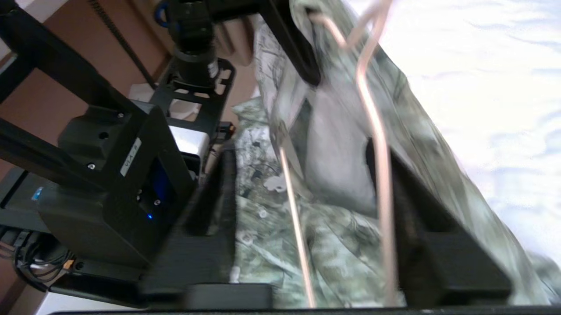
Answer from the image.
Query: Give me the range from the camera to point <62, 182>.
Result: 23.6cm.
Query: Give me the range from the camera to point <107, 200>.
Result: 25.1cm.
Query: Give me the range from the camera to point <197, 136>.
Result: 55.2cm.
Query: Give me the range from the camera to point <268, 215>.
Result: 42.1cm.
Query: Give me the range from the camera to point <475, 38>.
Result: 52.4cm.
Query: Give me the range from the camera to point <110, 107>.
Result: 27.2cm.
